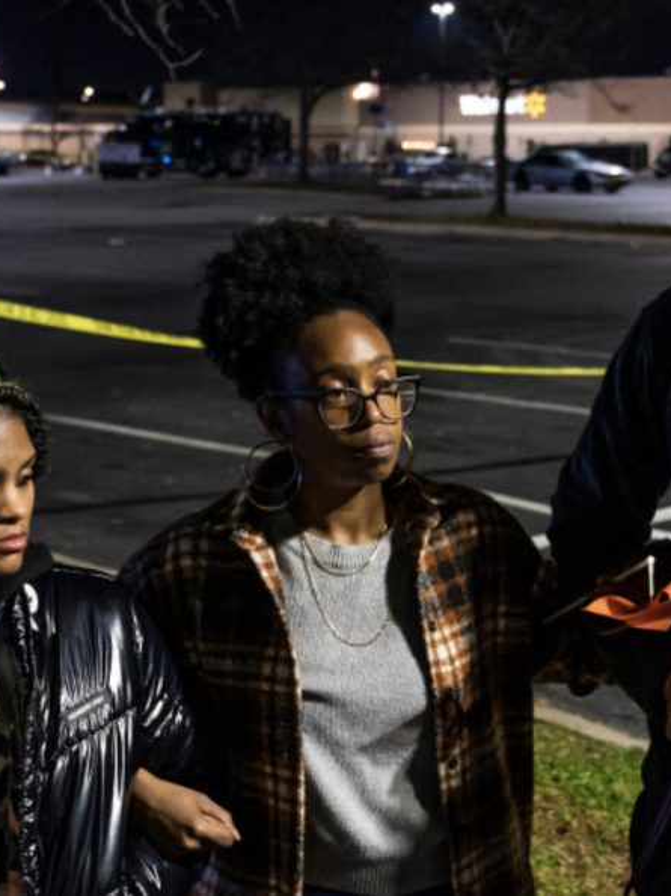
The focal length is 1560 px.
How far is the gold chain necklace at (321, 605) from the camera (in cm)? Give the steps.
Edge pixels: (374, 543), (374, 644)
True span ≈ 16.7 cm
Span in pixels = 644 - 543 = 101 px
Distance from the camera = focal length · true span / span in pixels = 1560 · 16.7 / 101 = 257.9 cm
